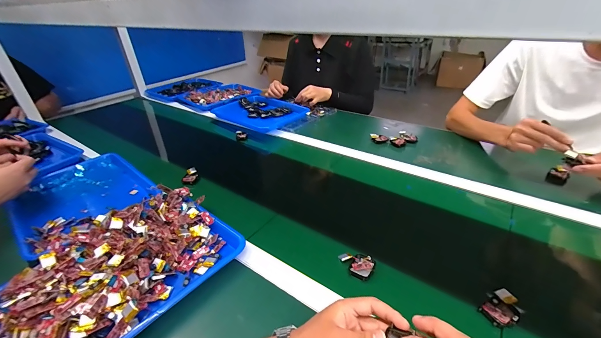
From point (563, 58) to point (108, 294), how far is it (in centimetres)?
108.5

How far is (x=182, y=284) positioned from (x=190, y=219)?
0.124 m

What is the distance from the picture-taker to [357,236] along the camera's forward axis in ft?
4.402

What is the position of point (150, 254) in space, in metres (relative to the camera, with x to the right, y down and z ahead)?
(-0.247, 0.140, 0.452)

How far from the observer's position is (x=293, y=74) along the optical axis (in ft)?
3.936

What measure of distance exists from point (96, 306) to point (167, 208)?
193 millimetres

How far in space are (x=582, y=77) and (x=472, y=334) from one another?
2.327 ft

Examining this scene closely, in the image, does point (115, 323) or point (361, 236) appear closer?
point (115, 323)

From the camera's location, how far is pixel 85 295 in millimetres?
377

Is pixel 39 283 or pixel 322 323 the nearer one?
pixel 322 323

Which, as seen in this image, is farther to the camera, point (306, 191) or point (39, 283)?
point (306, 191)

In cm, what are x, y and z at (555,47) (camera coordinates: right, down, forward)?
(65.0, -30.9, 69.9)

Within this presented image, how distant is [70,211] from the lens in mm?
635

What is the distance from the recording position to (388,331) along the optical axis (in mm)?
302

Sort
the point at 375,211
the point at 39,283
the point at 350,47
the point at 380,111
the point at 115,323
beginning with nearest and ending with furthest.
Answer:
the point at 115,323 < the point at 39,283 < the point at 350,47 < the point at 375,211 < the point at 380,111

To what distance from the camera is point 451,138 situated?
82.2 centimetres

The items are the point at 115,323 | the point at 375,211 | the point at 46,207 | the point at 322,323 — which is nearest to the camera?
the point at 322,323

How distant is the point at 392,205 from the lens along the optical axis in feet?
4.203

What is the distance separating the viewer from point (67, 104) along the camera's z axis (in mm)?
1433

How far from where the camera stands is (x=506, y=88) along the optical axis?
0.791 meters

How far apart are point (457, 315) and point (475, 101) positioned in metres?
0.677

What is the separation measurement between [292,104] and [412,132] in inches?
18.44

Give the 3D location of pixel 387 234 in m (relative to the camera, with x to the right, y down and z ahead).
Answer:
(0.402, 0.301, 1.266)
